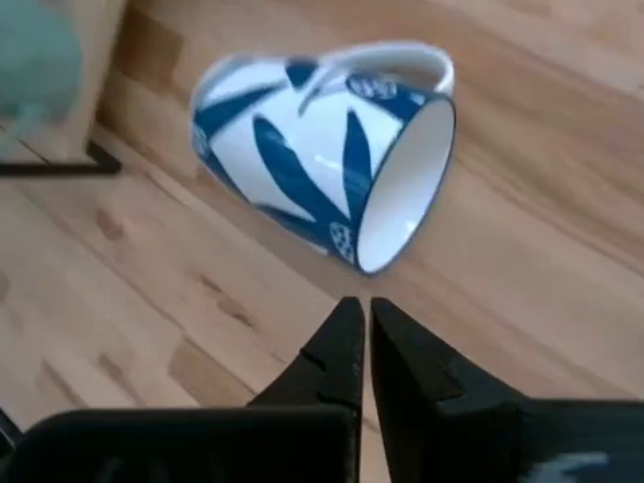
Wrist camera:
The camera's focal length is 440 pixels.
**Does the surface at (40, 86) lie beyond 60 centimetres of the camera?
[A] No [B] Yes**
A

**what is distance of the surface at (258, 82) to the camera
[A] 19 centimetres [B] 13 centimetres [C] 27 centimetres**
A

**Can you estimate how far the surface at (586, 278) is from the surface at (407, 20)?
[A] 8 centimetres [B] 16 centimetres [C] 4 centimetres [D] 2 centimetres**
B

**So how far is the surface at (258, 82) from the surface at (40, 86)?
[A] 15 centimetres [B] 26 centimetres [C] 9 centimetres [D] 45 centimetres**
A

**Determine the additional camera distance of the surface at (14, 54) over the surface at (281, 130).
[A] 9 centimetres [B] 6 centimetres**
B

